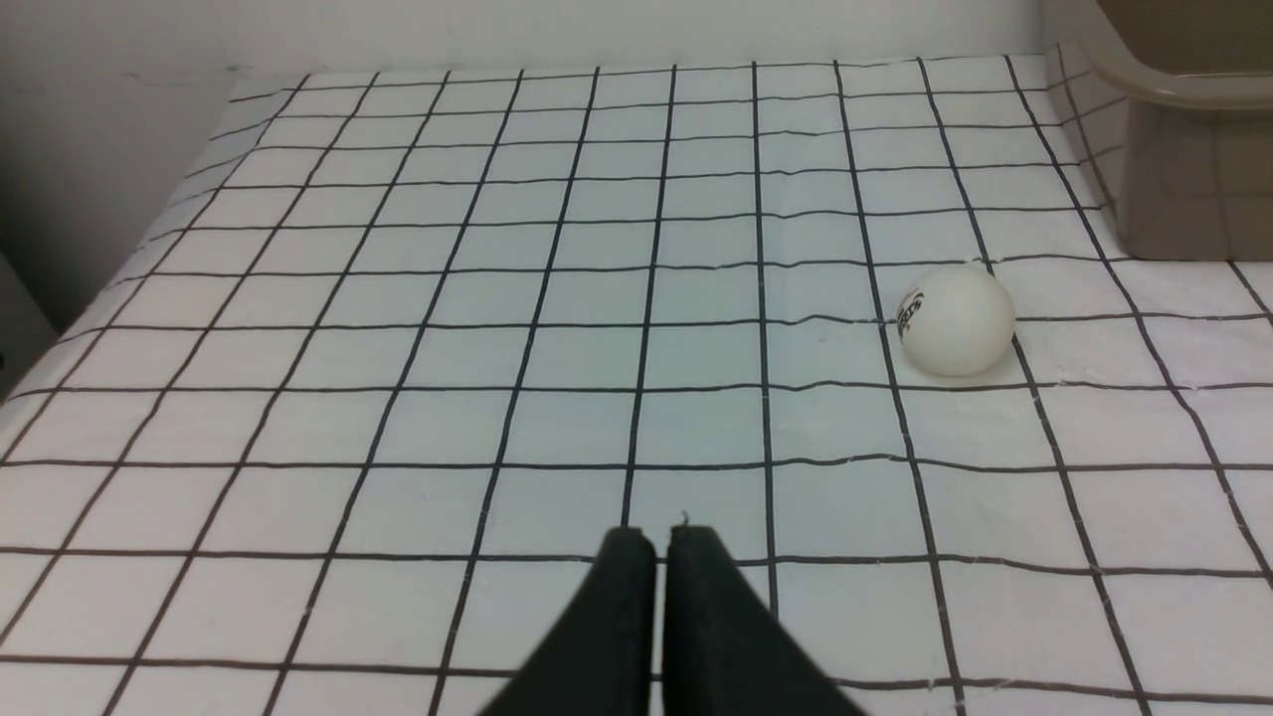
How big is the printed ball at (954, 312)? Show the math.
Real span ≈ 4.0 cm
Opposite edges: (947, 266), (964, 377)
Span in pixels = sqrt((964 - 947)^2 + (377 - 266)^2) = 112 px
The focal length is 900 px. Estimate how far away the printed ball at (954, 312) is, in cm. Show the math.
Distance from the camera = focal length * real span / span in pixels = 900 * 4.0 / 112 = 32.1 cm
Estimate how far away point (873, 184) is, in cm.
43.0
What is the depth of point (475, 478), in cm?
31.2
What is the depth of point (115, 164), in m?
0.606
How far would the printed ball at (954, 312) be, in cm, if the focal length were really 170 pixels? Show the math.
Distance from the camera = focal length * real span / span in pixels = 170 * 4.0 / 112 = 6.1 cm
